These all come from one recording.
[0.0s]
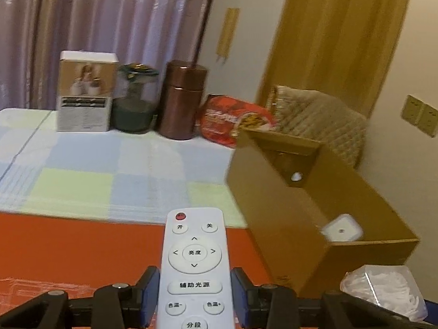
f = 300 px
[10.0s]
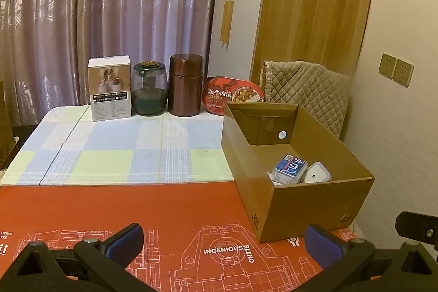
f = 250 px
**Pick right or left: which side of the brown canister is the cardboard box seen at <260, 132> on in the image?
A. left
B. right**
B. right

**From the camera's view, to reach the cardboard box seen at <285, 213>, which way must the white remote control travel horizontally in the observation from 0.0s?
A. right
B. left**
A. right

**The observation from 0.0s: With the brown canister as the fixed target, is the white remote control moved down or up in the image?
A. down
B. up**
B. up

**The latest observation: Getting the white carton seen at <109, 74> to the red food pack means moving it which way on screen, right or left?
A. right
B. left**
A. right

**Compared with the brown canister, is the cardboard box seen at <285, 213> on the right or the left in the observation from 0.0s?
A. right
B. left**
A. right

